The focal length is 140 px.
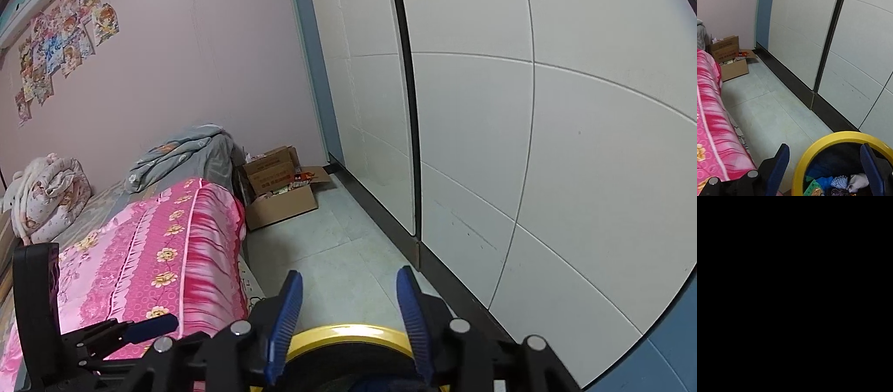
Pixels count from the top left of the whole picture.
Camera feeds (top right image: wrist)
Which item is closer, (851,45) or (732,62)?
(851,45)

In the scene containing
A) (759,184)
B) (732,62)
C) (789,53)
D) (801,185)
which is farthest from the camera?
(732,62)

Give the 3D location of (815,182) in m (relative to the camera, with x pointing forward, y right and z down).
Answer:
(0.412, 0.056, 0.281)

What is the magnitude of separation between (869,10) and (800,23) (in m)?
0.489

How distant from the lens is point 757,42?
1582mm

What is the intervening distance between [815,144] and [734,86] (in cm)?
116.3

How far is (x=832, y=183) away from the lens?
39.7 centimetres

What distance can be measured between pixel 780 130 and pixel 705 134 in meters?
0.726

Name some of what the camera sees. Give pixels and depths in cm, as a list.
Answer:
- yellow-rimmed bin (799, 181): 22.2 cm
- floor (778, 102): 114.8 cm

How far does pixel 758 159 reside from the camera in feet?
2.553

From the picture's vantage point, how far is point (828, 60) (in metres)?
0.773

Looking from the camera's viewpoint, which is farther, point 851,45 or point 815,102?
point 815,102

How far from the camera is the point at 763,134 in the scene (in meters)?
0.911

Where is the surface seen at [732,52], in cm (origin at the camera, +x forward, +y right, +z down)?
(128.3, -63.8, -44.7)

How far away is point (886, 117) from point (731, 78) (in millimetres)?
1341

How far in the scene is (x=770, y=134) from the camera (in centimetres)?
91.4

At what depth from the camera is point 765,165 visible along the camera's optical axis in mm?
87

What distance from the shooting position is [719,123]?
29.9 centimetres
